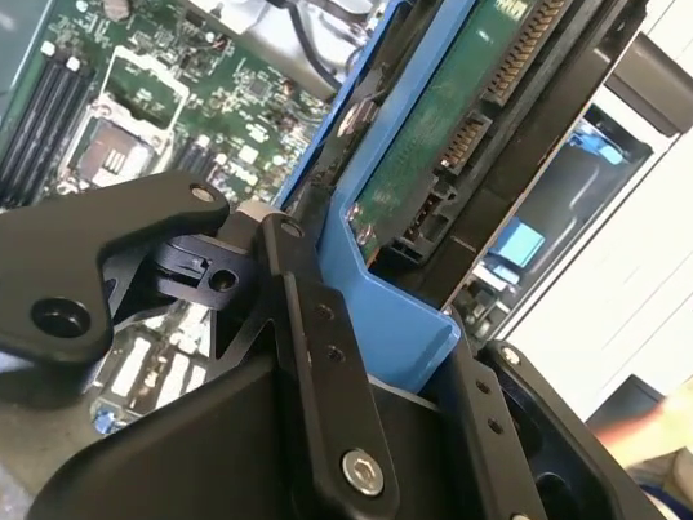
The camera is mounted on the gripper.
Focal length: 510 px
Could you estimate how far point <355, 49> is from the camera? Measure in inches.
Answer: I'd estimate 17.5 in.
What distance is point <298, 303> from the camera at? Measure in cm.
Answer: Somewhere near 9.1 cm.
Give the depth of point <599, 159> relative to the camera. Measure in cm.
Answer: Estimated at 37.4 cm.
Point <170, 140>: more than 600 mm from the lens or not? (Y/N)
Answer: N.
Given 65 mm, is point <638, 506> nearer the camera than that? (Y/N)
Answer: N.
